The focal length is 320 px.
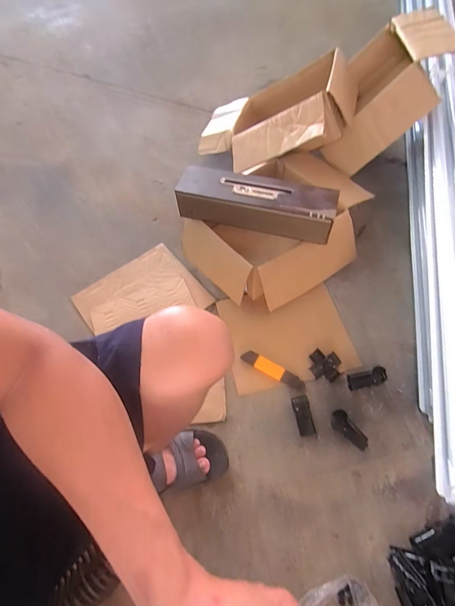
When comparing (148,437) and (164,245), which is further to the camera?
(164,245)

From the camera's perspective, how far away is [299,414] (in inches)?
27.03

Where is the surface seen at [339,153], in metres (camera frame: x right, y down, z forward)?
(0.344, -0.461, 0.998)

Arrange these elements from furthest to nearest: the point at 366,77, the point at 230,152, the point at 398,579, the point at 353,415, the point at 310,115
1. the point at 366,77
2. the point at 230,152
3. the point at 310,115
4. the point at 353,415
5. the point at 398,579

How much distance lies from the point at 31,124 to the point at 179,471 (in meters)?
1.472

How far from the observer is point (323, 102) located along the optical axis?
0.889 metres

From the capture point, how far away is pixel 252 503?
619 mm

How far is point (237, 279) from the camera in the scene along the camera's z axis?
0.793m

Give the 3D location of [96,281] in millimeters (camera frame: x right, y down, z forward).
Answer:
(-365, -60, 900)

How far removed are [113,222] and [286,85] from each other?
0.738 meters

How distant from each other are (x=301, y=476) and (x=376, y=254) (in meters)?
0.633

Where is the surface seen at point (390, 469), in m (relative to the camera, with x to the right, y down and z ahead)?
(0.327, 0.333, 0.648)

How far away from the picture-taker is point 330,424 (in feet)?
2.281

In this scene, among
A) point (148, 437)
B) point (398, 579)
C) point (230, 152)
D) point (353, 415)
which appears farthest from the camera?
point (230, 152)

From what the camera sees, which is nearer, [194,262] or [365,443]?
[365,443]

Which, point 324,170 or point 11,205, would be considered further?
point 11,205

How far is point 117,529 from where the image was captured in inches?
9.99

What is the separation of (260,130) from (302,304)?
21.90 inches

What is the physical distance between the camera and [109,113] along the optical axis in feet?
4.369

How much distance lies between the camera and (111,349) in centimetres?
35.8

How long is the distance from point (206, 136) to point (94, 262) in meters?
0.599

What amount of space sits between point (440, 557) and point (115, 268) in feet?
3.117

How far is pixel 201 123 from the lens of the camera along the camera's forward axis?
1232 millimetres
